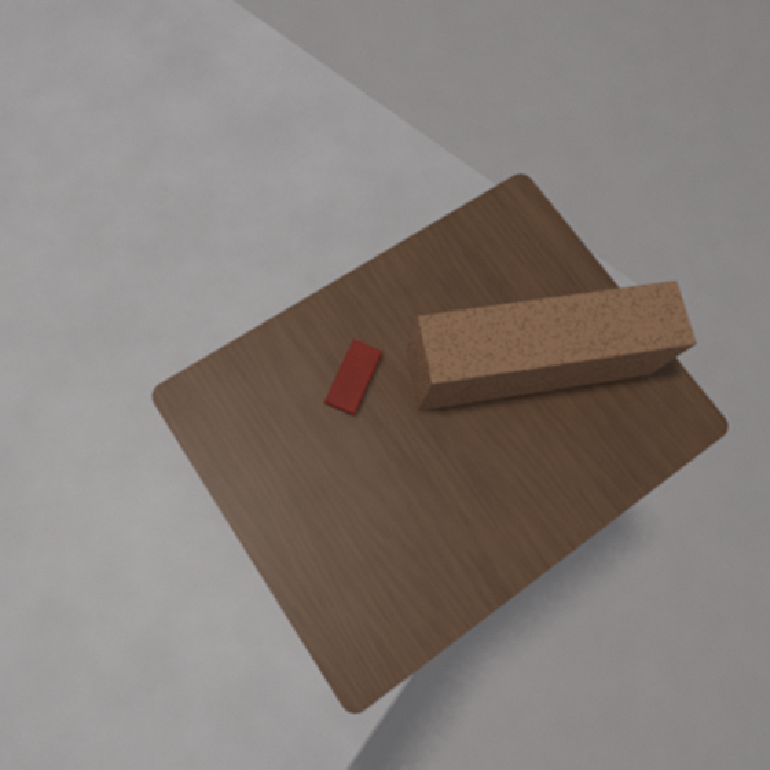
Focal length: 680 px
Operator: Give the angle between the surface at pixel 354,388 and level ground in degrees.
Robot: 0
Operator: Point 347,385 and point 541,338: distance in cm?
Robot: 14
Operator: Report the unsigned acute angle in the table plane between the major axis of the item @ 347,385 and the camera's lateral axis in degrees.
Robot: 67
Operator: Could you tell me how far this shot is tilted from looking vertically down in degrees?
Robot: 17
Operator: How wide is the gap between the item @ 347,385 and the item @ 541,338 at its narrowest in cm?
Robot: 2
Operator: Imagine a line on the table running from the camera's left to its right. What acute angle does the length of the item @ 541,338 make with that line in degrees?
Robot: 10
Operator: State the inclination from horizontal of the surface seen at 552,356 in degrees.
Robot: 2
